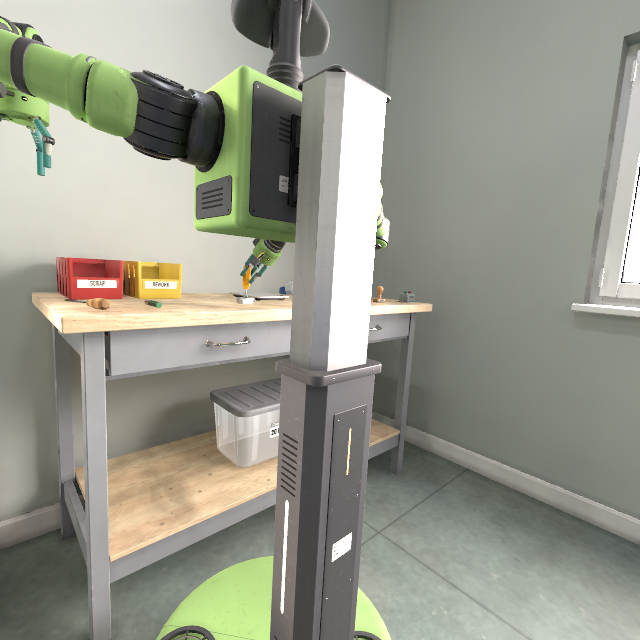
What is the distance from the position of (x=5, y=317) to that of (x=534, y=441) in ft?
7.33

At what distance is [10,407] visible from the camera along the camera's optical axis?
123.8 centimetres

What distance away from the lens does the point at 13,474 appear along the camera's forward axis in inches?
49.96

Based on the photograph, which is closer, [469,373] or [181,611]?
[181,611]

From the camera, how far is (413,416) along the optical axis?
224.1 centimetres

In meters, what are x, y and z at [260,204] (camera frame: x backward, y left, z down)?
(-0.551, 0.091, -0.176)

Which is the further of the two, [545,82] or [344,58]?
[344,58]

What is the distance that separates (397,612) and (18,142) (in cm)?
190.6

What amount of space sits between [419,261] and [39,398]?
1.93 m

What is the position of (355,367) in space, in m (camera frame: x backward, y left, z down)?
(-0.572, -0.056, 0.075)

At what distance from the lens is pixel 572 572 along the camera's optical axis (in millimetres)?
1305

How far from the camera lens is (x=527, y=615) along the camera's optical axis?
44.31 inches

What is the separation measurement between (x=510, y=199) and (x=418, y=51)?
1.08m

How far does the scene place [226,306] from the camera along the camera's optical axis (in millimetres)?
1136

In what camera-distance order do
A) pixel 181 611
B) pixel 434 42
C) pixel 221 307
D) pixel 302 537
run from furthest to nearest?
1. pixel 434 42
2. pixel 221 307
3. pixel 181 611
4. pixel 302 537

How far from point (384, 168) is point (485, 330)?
1198 mm

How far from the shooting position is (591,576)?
1.29 meters

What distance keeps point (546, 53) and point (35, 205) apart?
2.18m

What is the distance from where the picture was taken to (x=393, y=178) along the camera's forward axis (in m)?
2.27

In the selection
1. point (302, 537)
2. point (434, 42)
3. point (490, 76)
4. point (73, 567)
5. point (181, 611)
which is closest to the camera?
point (302, 537)

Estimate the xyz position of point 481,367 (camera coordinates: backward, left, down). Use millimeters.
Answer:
(-1916, -858, 252)

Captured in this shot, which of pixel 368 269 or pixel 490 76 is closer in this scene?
pixel 368 269

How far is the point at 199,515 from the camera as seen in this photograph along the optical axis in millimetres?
1133
